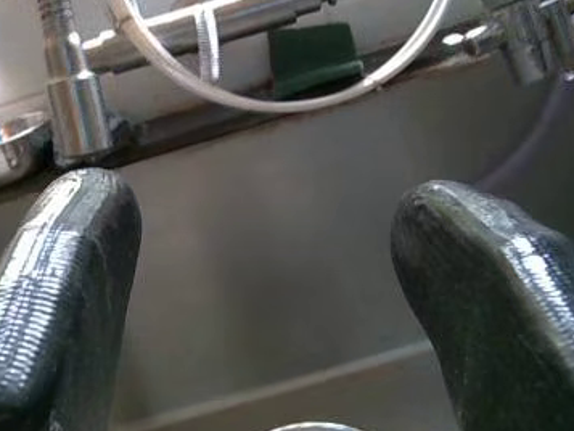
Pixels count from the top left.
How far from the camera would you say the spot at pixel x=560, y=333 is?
Somewhere near 6.5cm.
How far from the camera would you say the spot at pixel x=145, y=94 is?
Somewhere near 46.2cm.
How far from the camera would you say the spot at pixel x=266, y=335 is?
Somewhere near 51.7cm.
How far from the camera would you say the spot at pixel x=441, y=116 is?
Somewhere near 46.4cm.
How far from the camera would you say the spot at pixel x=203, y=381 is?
Somewhere near 52.6cm.
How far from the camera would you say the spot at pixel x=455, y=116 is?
Somewhere near 46.5cm.
